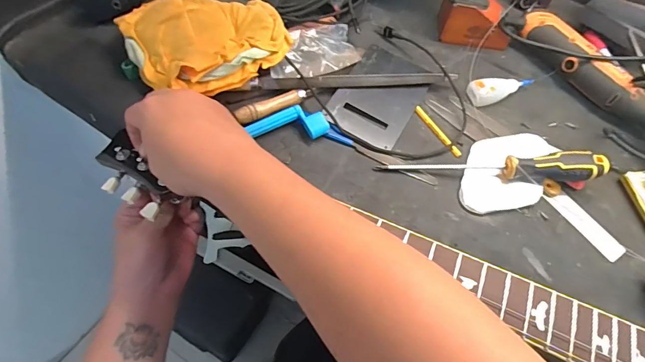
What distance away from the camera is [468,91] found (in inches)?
20.53

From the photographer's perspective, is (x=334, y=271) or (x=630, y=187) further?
(x=630, y=187)

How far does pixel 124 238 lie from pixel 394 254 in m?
0.302

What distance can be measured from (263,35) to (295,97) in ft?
0.303

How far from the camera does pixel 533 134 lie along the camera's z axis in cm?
49.6

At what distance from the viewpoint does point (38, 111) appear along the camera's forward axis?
644 mm

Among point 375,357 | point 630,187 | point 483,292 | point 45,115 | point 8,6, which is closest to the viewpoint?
point 375,357

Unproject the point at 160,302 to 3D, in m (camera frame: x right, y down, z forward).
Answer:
(-0.171, 0.128, 0.421)

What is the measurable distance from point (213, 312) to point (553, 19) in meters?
0.864

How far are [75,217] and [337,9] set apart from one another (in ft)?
2.377

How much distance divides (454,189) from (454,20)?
0.252 metres

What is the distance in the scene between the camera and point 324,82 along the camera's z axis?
0.508 meters

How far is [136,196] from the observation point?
1.356 feet

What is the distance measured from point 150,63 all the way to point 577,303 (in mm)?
515

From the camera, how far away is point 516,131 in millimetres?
501

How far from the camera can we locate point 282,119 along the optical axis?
0.474m

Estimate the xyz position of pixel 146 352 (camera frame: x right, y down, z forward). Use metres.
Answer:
(-0.178, 0.173, 0.404)

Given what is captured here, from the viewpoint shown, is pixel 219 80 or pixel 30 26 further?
pixel 30 26

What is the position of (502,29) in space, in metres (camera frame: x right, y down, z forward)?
(0.250, -0.210, 0.553)

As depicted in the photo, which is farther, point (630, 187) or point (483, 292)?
point (630, 187)

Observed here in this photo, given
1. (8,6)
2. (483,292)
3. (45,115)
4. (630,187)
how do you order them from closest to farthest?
(483,292), (630,187), (8,6), (45,115)

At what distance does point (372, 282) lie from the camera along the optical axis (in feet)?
0.817

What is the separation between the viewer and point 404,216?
17.22 inches
